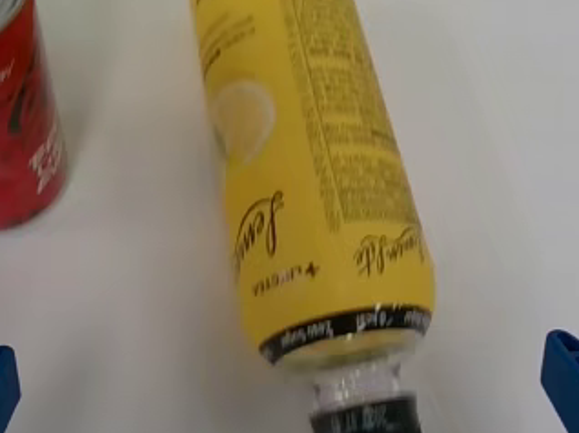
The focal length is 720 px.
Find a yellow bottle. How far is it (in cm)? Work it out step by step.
Location: (314, 151)
Endpoints: (226, 211), (408, 182)
Size in pixels = √((408 - 226)² + (211 - 182)²) = 184 px
Actual size ≈ 5.9 cm
Depth = focal length × actual size / size in pixels = 720 × 5.9 / 184 = 23.1 cm
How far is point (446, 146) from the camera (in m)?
0.306
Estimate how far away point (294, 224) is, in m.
0.211
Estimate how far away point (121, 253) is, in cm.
25.9
